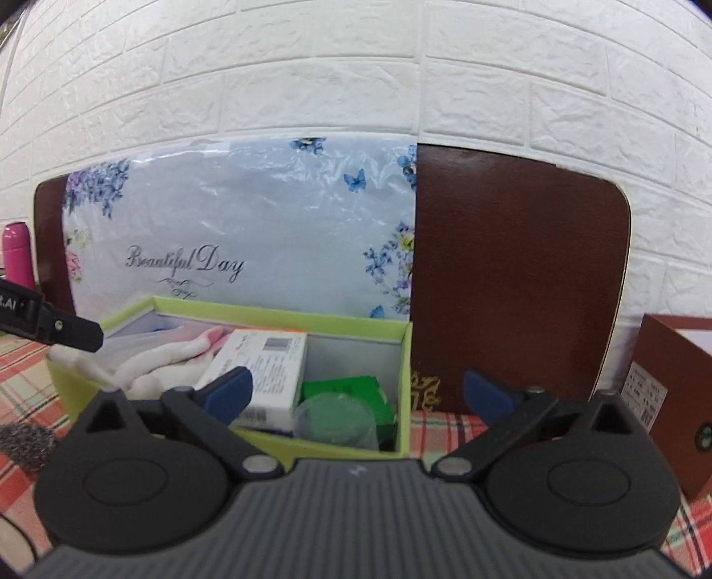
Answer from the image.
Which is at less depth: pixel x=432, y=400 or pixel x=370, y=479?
pixel x=370, y=479

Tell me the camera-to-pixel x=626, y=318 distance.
27.1 cm

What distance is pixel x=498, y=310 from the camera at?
27.2 cm

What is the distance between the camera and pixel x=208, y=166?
28.3 cm

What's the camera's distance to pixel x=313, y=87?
27.0 cm

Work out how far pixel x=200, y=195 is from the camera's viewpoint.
29.1 cm

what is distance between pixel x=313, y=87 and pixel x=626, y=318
40.2 cm

